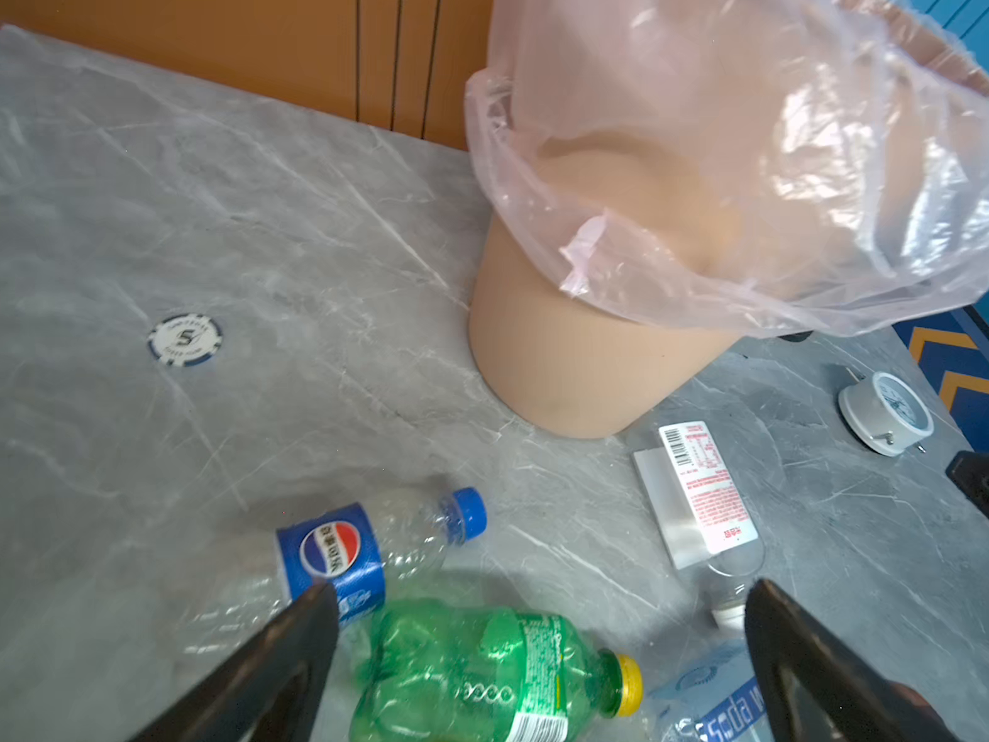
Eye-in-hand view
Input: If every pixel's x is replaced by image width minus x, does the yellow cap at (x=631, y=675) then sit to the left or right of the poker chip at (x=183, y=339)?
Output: Left
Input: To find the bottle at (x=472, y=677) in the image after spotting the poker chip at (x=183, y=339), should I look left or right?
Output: Right
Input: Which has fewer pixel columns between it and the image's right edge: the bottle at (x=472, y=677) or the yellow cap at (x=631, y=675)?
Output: The yellow cap
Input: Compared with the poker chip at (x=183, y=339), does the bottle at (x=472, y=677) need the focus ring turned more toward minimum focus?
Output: Yes
